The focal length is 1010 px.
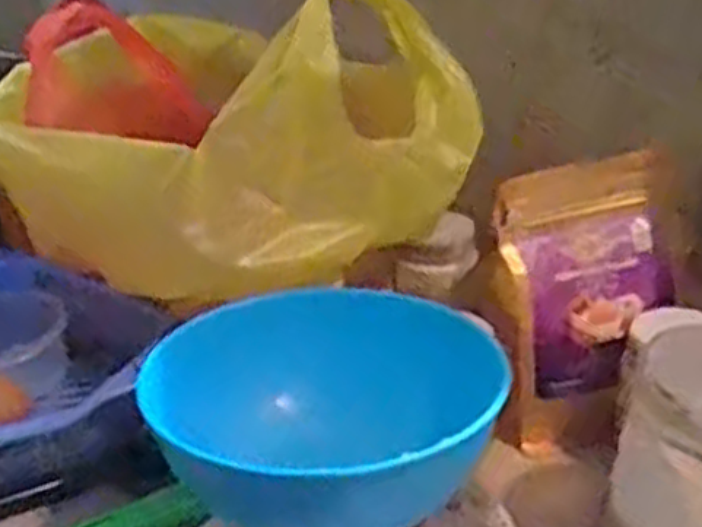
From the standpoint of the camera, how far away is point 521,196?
1.921 feet

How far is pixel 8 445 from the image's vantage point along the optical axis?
559 mm

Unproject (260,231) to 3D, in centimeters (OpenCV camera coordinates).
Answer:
(-5.1, -1.8, 56.8)

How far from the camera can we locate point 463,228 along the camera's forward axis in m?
0.70

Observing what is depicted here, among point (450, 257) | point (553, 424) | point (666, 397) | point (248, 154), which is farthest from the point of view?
point (450, 257)

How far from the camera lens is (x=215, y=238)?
57.2cm

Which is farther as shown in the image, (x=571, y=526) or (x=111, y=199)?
(x=111, y=199)

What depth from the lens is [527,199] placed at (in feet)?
1.92

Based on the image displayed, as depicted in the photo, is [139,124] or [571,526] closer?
[571,526]

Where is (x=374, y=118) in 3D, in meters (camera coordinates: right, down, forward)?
(0.013, -0.080, 0.559)

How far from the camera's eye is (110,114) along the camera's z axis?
0.69 m

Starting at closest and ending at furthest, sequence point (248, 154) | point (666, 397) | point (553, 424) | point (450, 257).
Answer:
point (666, 397)
point (248, 154)
point (553, 424)
point (450, 257)

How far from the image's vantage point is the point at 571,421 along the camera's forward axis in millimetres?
616

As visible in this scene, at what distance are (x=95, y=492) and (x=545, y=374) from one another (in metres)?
0.27

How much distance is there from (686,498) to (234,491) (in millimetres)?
218

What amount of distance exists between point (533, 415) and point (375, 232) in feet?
0.48

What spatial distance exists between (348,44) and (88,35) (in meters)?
0.19

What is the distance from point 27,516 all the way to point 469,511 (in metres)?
0.24

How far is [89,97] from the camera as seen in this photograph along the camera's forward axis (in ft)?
2.19

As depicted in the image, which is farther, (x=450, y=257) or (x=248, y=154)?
(x=450, y=257)

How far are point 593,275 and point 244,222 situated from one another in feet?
0.67

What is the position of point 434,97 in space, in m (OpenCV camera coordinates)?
(0.047, -0.095, 0.578)

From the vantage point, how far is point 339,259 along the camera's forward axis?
599 millimetres
